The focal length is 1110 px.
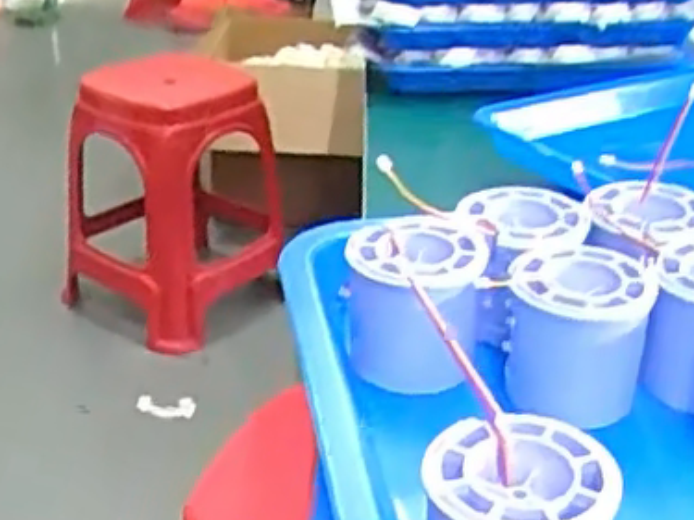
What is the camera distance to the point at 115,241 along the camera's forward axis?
85.61 inches

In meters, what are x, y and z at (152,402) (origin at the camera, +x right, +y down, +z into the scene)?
(-0.333, 0.245, 1.917)

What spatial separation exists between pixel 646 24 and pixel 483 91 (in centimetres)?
18.7

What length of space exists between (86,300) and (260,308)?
1.279ft

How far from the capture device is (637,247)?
1.473ft

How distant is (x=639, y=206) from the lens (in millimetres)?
479

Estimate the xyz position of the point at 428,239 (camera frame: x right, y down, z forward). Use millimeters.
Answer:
(34, -8, 454)

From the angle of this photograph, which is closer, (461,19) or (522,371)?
(522,371)

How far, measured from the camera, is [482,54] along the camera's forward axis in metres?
1.080

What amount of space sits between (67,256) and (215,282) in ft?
1.196

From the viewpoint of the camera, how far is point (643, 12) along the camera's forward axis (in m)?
1.113

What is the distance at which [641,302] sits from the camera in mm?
404

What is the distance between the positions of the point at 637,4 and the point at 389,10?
0.853 feet

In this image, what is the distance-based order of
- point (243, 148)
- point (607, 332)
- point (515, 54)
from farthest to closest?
1. point (243, 148)
2. point (515, 54)
3. point (607, 332)

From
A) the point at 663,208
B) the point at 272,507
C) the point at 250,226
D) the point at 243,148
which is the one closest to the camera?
the point at 663,208

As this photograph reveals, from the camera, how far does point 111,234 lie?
217.8cm

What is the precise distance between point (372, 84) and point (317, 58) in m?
1.365

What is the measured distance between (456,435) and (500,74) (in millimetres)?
791

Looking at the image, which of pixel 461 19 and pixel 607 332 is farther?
pixel 461 19

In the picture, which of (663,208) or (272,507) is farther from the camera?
(272,507)

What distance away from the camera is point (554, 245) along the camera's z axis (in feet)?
1.449

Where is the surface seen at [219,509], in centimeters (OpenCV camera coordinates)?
(-11.3, 22.2, 98.9)

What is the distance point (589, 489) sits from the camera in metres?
0.311
